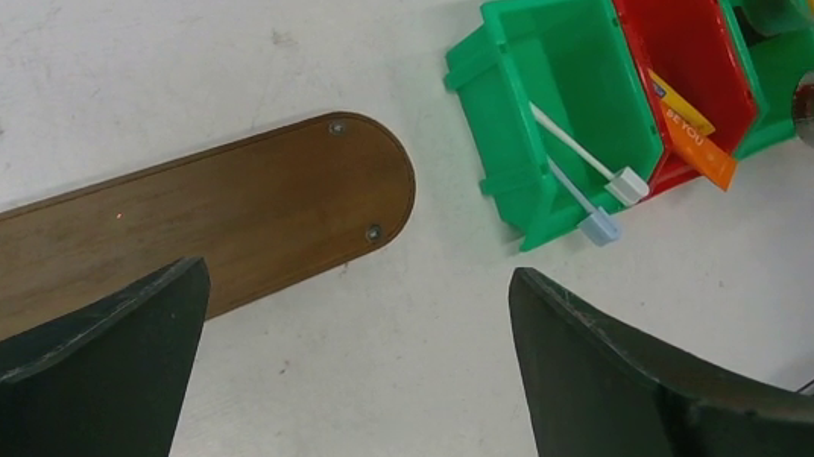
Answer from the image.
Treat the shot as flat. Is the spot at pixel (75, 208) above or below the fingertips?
above
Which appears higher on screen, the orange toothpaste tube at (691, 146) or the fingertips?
the orange toothpaste tube at (691, 146)
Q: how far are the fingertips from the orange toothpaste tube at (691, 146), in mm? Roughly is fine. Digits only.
449
